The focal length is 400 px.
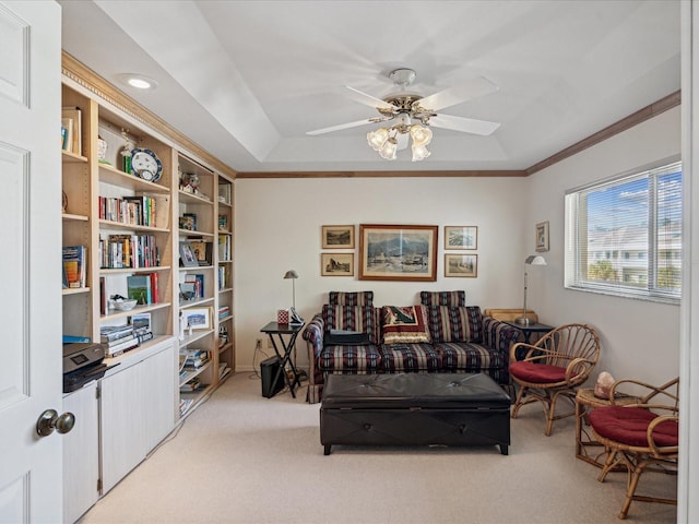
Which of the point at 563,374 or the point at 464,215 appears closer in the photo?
the point at 563,374

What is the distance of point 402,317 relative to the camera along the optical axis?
4609 mm

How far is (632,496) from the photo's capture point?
2.22m

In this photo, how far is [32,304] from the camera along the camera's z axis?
996 millimetres

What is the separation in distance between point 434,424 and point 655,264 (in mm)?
1984

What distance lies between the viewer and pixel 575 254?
160 inches

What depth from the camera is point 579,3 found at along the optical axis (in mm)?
2092

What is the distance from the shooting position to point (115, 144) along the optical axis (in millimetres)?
2977

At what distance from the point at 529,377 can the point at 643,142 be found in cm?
200

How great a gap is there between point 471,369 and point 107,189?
3548mm

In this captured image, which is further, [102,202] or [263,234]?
[263,234]

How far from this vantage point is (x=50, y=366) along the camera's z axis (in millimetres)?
1062

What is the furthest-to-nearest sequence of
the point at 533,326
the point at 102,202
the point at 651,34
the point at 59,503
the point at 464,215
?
the point at 464,215 → the point at 533,326 → the point at 102,202 → the point at 651,34 → the point at 59,503

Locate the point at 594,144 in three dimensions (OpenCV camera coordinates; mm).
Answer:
(2163, -1036, 3555)

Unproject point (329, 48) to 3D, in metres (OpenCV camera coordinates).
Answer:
(-0.13, -1.34, 2.54)

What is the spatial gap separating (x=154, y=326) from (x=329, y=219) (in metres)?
2.42

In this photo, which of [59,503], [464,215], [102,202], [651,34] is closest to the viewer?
[59,503]

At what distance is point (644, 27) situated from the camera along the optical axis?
2178 millimetres

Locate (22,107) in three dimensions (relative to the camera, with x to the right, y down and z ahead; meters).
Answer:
(-0.78, -0.37, 0.97)

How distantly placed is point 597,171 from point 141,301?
3.99 meters

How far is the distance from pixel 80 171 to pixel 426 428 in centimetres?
280

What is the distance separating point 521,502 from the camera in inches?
93.3

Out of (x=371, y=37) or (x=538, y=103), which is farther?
(x=538, y=103)
